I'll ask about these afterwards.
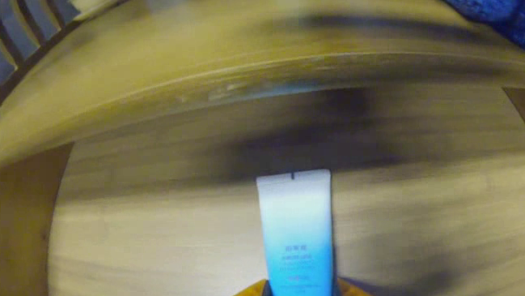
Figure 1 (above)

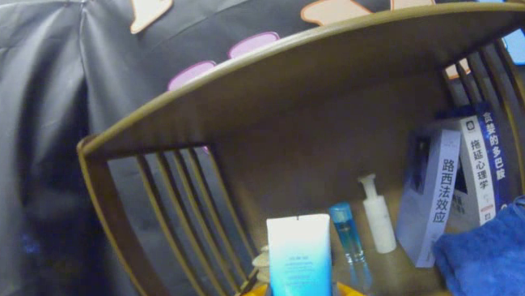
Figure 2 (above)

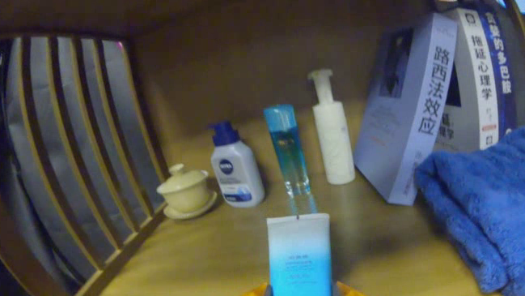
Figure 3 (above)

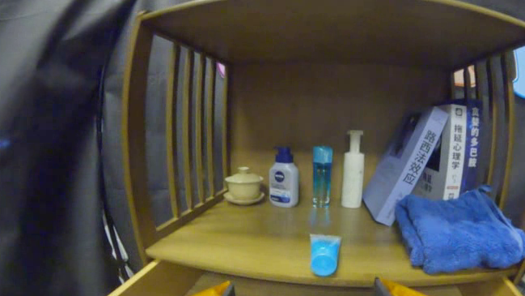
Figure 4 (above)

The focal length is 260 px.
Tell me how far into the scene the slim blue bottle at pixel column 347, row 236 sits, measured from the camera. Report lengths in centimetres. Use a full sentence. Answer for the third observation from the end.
The camera sees the slim blue bottle at pixel column 347, row 236 at a depth of 45.9 centimeters.
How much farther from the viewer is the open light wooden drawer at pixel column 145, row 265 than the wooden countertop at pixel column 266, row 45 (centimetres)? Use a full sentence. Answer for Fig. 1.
With the wooden countertop at pixel column 266, row 45 set to zero depth, the open light wooden drawer at pixel column 145, row 265 sits at 8.2 centimeters.
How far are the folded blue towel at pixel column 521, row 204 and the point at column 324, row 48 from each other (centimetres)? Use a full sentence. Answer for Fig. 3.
The segment joining the folded blue towel at pixel column 521, row 204 and the point at column 324, row 48 has a length of 35.9 centimeters.
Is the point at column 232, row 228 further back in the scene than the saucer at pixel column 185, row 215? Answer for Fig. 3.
no
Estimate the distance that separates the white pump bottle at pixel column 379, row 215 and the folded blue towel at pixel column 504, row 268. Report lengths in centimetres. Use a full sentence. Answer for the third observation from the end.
From the white pump bottle at pixel column 379, row 215 to the folded blue towel at pixel column 504, row 268 it is 28.2 centimeters.
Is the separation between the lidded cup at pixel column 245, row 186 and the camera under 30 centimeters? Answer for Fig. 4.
no
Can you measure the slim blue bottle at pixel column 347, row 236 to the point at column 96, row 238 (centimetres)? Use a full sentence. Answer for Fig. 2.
The straight-line distance between the slim blue bottle at pixel column 347, row 236 and the point at column 96, row 238 is 65.5 centimeters.
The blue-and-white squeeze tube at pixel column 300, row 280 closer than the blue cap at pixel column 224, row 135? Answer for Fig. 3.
yes
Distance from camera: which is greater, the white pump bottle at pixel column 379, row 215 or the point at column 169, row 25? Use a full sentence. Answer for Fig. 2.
Checking the white pump bottle at pixel column 379, row 215 against the point at column 169, row 25, the farther from the camera turns out to be the point at column 169, row 25.
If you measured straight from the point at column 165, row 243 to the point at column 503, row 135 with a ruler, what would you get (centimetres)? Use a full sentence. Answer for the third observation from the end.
As the crow flies, the point at column 165, row 243 to the point at column 503, row 135 is 77.9 centimeters.
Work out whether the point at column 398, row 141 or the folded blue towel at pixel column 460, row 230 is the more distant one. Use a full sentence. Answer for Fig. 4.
Of the point at column 398, row 141 and the folded blue towel at pixel column 460, row 230, the camera is farther from the point at column 398, row 141.
